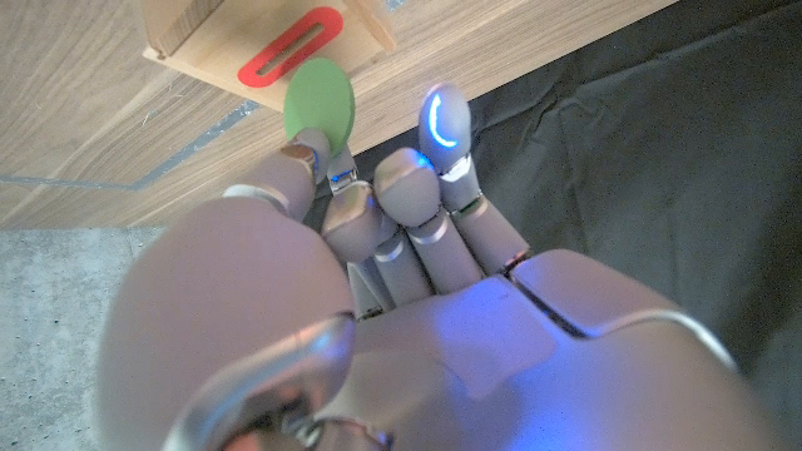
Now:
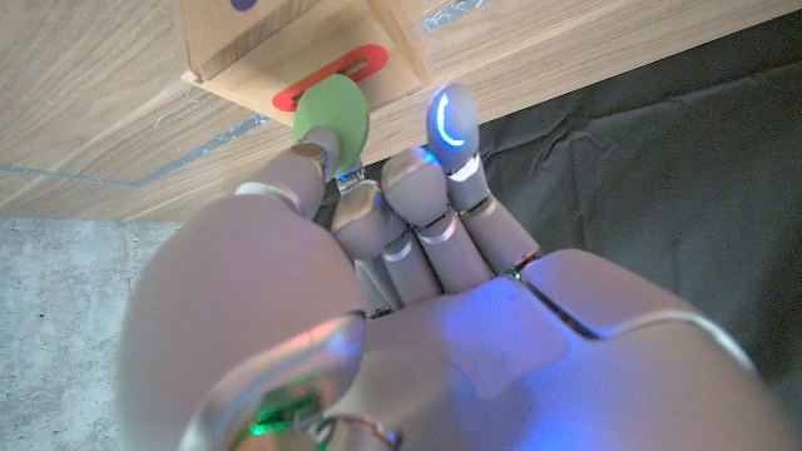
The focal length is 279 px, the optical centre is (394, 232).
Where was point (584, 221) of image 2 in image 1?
[577, 188]
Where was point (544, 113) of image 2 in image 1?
[531, 83]
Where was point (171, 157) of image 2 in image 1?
[163, 156]
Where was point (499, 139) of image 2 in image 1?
[487, 114]
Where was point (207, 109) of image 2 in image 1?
[192, 103]
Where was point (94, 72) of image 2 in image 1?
[76, 71]
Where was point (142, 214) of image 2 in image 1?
[144, 219]
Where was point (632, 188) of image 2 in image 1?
[623, 151]
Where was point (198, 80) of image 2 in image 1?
[160, 57]
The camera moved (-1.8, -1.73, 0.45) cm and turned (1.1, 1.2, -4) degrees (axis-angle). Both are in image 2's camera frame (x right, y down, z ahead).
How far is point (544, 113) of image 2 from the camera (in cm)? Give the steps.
In image 1: (531, 83)
Lens distortion: small, but non-square pixels can throw off triangulation
Depth by eye ~ 44.0 cm
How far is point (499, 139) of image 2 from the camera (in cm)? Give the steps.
In image 1: (487, 114)
Lens distortion: small, but non-square pixels can throw off triangulation
Depth by eye ~ 46.5 cm
